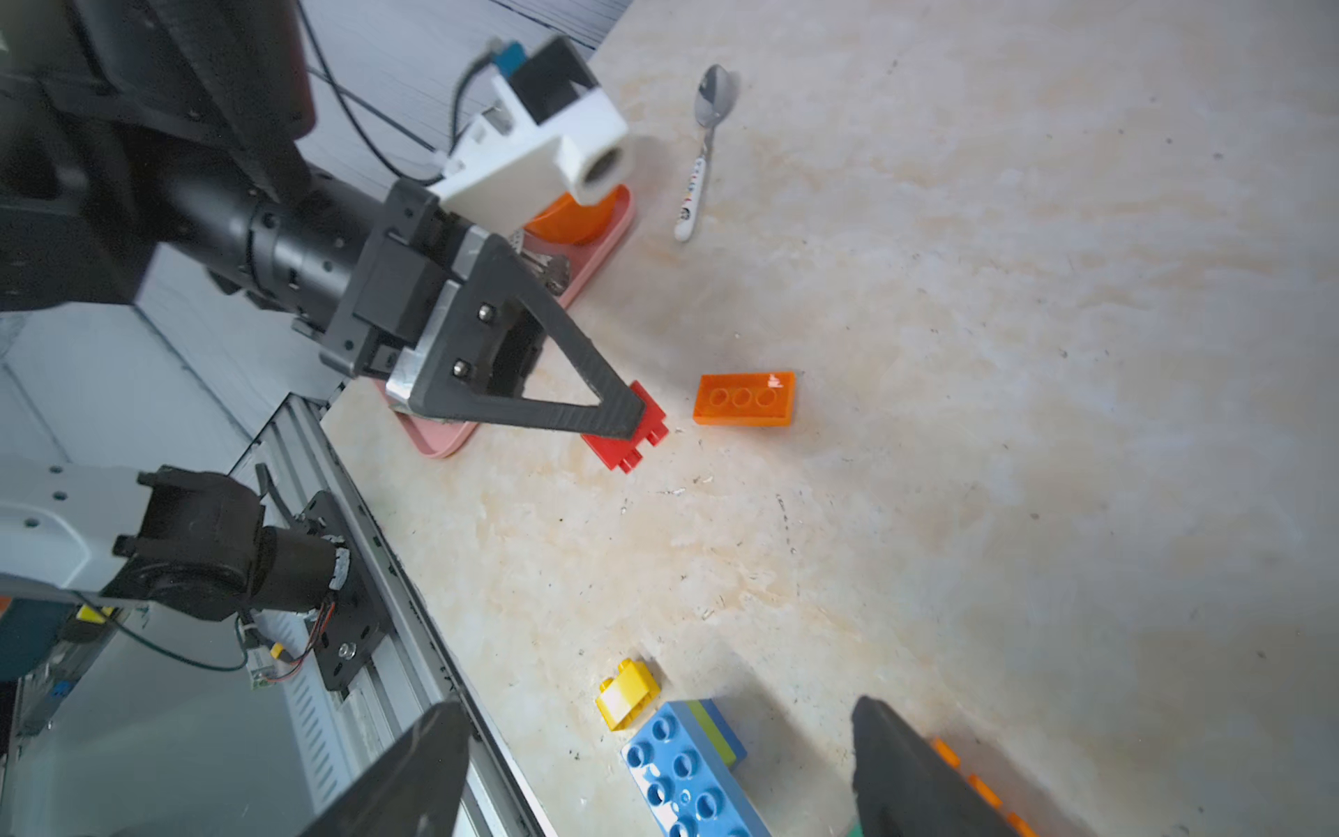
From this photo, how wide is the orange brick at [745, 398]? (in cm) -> 3.3
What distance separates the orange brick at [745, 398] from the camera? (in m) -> 0.303
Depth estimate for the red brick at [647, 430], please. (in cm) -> 18.8
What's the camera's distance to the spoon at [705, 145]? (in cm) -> 41.9
